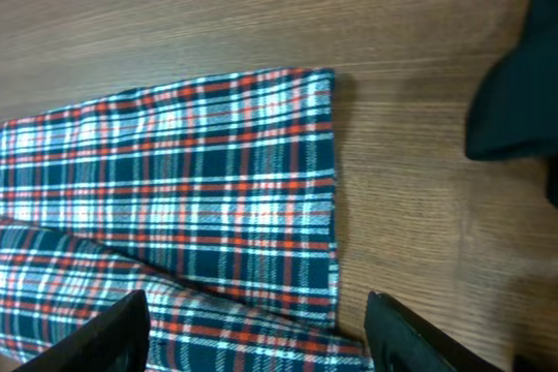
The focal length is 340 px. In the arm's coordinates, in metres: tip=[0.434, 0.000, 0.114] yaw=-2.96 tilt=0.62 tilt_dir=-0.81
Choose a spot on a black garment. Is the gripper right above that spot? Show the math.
Black garment: pixel (533, 115)
Where the gripper would land: (338, 256)
Error right in the picture ≈ 0.084 m
Error up in the picture ≈ 0.063 m
Picture right, in the arm's axes = (cos(yaw), sin(yaw)) = (cos(-2.96), sin(-2.96)) = (-0.984, -0.181)
Picture up, in the arm's axes = (-sin(yaw), cos(yaw)) = (0.181, -0.984)
Move = error right · picture right + error up · picture up = 0.084 · (-0.984, -0.181) + 0.063 · (0.181, -0.984) = (-0.071, -0.077) m
New position = tip + move = (0.434, 0.000) + (-0.071, -0.077) = (0.363, -0.077) m
Distance to move = √((-0.071)² + (-0.077)²) = 0.105 m
Lined up (within 0.02 m)? 0.105 ≥ 0.02, so no
